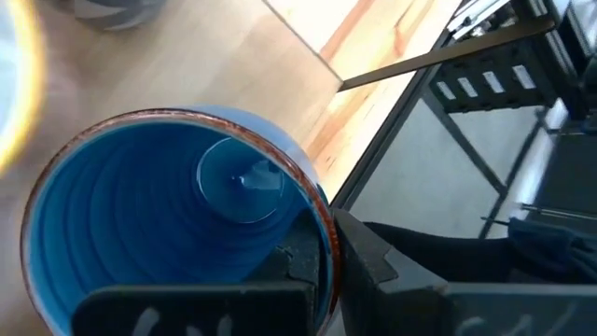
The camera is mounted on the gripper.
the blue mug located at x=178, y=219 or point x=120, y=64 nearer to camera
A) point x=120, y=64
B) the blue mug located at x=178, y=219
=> B
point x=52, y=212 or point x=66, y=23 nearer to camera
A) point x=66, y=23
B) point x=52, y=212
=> B
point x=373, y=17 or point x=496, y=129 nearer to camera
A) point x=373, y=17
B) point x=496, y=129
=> A
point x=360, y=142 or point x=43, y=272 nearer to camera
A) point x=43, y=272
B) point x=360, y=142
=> A
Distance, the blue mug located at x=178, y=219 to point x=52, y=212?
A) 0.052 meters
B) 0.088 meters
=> A
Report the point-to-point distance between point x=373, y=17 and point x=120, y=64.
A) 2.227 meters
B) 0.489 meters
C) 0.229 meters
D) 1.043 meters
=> C
